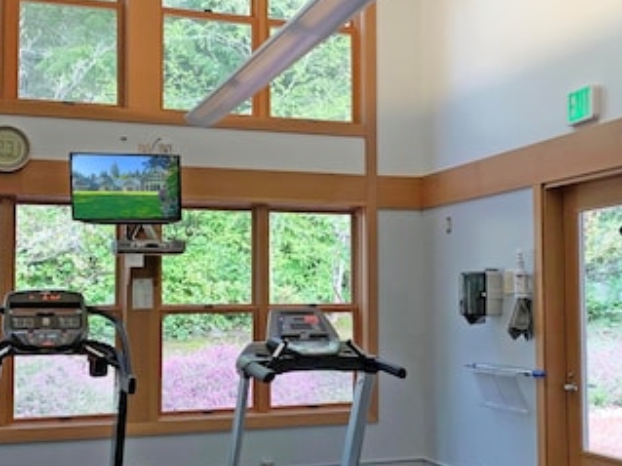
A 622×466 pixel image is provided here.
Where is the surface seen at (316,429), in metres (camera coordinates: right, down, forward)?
(0.05, 1.59, 8.35)

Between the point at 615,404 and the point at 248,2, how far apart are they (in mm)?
4420

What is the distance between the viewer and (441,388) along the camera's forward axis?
8.43 metres

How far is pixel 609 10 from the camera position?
6.12 meters

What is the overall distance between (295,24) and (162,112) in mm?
2976

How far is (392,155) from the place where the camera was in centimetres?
869

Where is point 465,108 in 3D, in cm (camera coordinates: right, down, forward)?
(122, -99, 801)

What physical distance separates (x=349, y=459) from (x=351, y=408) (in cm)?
52

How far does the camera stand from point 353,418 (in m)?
7.64

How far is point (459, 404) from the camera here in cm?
810

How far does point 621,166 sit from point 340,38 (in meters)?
3.46

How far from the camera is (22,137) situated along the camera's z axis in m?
7.68

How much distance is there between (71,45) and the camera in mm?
8008

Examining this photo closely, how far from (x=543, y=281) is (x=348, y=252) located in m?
2.28

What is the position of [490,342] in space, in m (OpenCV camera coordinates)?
(1.33, 0.81, 7.56)

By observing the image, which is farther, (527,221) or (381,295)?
(381,295)

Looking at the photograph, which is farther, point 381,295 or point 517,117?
point 381,295

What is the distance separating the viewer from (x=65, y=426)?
7.74 metres

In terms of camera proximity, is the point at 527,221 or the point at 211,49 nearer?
the point at 527,221

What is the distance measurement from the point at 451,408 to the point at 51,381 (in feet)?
10.3

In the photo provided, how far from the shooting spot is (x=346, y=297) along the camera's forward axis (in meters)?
8.70
